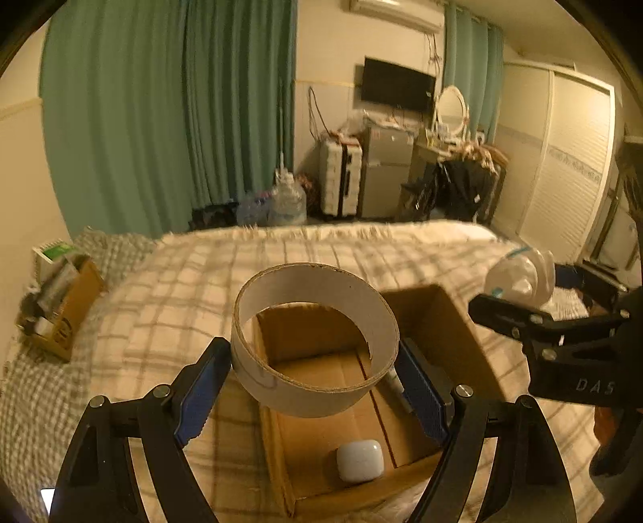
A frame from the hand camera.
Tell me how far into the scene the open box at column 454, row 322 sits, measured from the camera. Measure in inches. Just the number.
9.6
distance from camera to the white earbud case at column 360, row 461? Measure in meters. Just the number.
0.195
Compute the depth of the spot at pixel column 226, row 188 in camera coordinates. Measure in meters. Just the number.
2.110
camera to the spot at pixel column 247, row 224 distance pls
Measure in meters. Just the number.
1.810
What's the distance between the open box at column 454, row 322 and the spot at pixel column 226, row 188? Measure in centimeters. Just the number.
226.7
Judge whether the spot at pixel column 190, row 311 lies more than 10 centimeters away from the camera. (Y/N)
Y.
